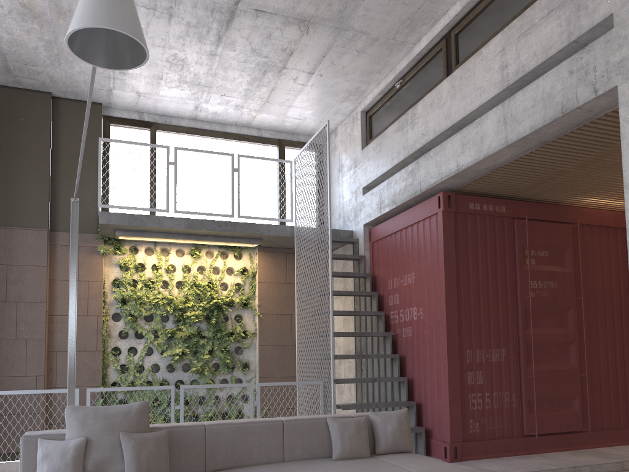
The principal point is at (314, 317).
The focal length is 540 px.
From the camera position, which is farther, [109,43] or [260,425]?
[260,425]

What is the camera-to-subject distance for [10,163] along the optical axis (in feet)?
24.3

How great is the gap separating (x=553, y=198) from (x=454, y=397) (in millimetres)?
2926

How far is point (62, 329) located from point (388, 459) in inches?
212

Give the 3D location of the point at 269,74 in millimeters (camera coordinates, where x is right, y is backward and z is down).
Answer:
(-610, -7278, -3284)

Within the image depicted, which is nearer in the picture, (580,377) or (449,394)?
(449,394)

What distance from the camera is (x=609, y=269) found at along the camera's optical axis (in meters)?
7.14

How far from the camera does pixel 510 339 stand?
6.48 metres

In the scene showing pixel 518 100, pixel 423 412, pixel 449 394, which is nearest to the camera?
pixel 518 100

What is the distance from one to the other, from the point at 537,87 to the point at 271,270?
4922mm

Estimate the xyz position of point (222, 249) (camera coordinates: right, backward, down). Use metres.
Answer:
(-1.48, -8.60, -1.07)

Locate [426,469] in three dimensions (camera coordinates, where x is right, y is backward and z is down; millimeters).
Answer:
(801, -3847, 1090)

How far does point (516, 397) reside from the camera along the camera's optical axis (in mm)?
6447

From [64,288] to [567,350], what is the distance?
6.83 metres

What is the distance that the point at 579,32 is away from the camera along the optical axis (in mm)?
4301

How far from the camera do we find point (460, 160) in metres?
5.77

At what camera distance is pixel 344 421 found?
4.40 m

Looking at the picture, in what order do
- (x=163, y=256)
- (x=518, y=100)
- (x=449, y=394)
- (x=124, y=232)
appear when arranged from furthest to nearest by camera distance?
(x=163, y=256)
(x=124, y=232)
(x=449, y=394)
(x=518, y=100)

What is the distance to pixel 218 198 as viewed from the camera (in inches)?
341

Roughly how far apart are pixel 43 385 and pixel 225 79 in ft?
16.0

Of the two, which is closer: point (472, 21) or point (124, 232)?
point (472, 21)

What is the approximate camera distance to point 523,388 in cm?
646

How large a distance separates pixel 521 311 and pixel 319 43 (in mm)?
4089
